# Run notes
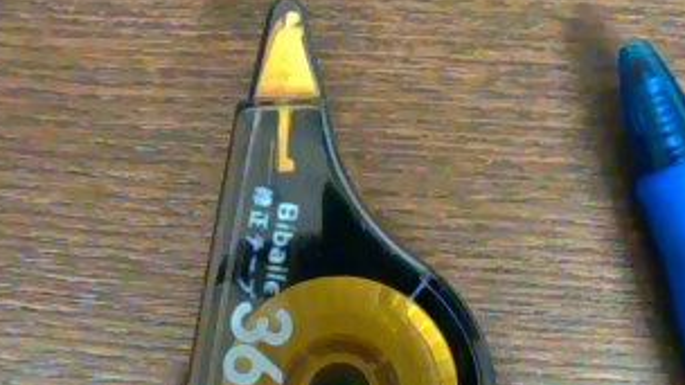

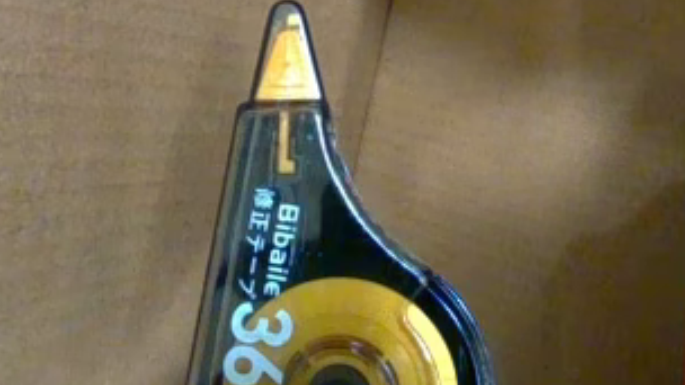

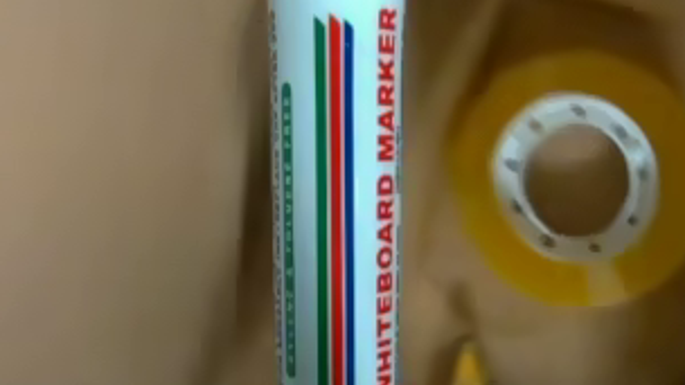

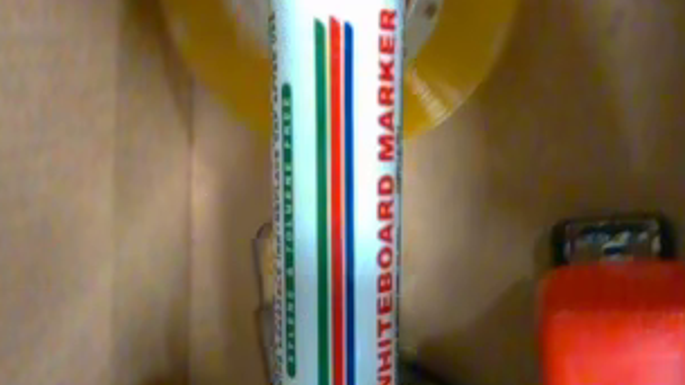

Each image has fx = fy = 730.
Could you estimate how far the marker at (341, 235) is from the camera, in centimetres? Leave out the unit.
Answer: 7.9
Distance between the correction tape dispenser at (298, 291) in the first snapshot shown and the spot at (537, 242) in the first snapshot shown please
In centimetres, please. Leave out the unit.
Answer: 3.7
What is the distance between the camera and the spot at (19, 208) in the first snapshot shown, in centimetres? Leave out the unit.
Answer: 10.6
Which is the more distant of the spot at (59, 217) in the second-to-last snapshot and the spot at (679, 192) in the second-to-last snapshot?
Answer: spot at (679, 192) in the second-to-last snapshot
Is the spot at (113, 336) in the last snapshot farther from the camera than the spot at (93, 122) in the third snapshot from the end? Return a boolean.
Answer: True
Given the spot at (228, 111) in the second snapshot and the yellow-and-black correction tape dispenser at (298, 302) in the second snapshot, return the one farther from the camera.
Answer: spot at (228, 111) in the second snapshot
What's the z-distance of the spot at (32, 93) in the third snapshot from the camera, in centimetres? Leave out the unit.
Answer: 12.7
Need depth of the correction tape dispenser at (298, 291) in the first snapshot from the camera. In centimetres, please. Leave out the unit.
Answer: 8.5
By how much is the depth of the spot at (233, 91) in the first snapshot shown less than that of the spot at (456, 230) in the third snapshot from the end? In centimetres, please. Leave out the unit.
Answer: 5.2
